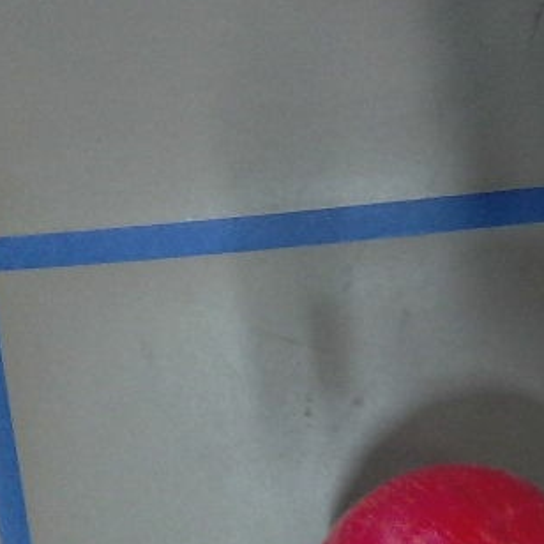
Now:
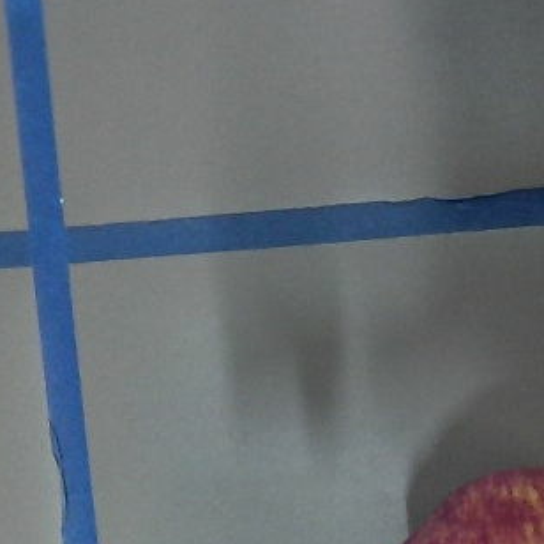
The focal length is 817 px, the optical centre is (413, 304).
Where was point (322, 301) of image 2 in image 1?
out of view
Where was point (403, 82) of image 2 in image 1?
out of view
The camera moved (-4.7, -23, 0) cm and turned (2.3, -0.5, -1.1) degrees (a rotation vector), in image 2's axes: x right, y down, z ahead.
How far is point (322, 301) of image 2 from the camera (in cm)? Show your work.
Match in image 1: out of view, so can't triangulate
Depth by eye ~ 21.5 cm
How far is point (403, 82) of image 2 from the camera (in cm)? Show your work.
Match in image 1: out of view, so can't triangulate
Depth by eye ~ 20.8 cm
